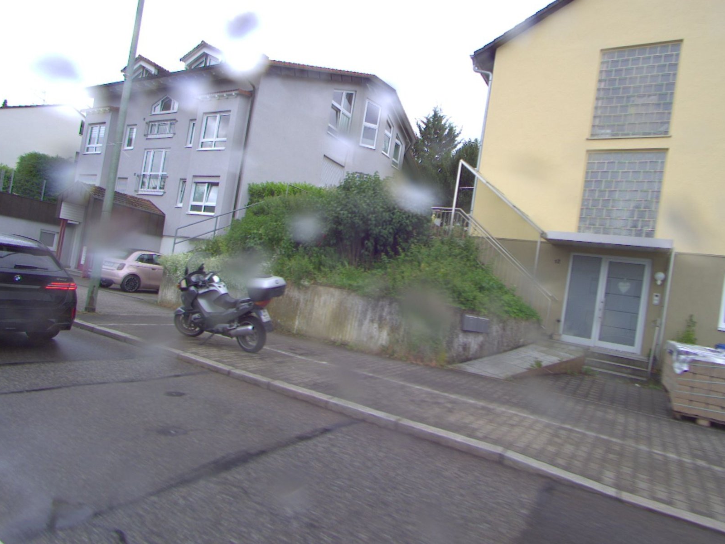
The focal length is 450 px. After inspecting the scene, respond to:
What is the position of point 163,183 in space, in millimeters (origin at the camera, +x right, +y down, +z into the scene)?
(-10015, -4290, 23144)

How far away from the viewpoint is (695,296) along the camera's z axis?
34.6 ft

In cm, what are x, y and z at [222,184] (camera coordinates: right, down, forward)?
(-597, -360, 1946)

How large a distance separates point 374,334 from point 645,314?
23.5 ft

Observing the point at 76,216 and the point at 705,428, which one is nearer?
the point at 705,428

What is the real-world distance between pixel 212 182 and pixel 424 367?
14.9 m

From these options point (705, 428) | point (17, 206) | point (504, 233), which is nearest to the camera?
point (705, 428)

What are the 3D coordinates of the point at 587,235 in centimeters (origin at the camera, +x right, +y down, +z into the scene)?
(558, -88, 1086)

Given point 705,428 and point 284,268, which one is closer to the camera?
point 705,428

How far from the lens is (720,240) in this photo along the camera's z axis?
1042 centimetres

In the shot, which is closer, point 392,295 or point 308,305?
point 392,295

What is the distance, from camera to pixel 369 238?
441 inches

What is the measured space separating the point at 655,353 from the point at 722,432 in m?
3.11

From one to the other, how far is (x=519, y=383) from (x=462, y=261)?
4.36 metres

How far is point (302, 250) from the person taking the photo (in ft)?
40.2

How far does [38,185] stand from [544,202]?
26229 mm

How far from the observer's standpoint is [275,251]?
12.5 m

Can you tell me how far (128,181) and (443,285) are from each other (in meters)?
21.1

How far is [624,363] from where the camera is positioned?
9.52 meters

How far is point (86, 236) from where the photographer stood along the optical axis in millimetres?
21782

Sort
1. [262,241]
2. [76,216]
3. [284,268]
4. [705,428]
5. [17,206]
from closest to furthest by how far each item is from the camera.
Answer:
[705,428], [284,268], [262,241], [76,216], [17,206]

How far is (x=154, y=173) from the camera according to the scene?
2420 cm

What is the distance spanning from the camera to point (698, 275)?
1060 cm
